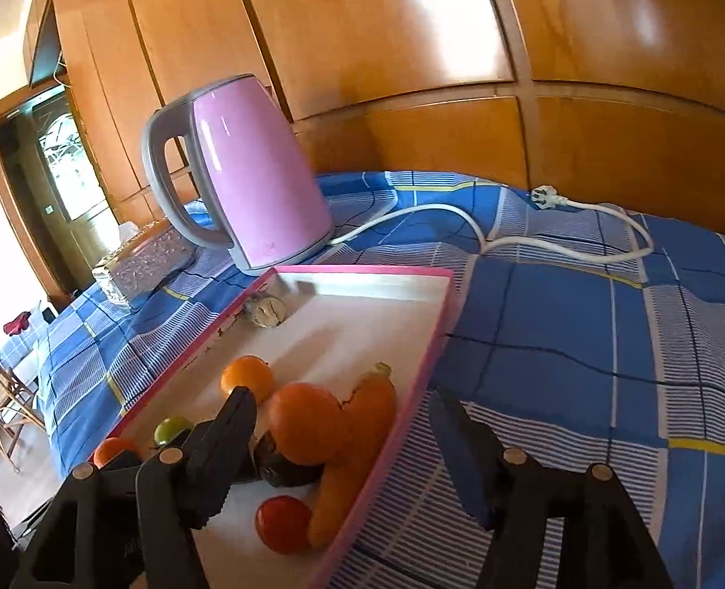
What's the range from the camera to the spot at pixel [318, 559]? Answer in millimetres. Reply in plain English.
From where the picture was taken, the spot at pixel [318, 559] is about 117mm away.
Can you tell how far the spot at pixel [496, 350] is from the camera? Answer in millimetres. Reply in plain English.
The spot at pixel [496, 350] sits 210mm from the camera.
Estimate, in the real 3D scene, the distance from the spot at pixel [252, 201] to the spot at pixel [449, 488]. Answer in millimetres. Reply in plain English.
A string stretched from the spot at pixel [252, 201] to the spot at pixel [449, 488] would measure 330mm.
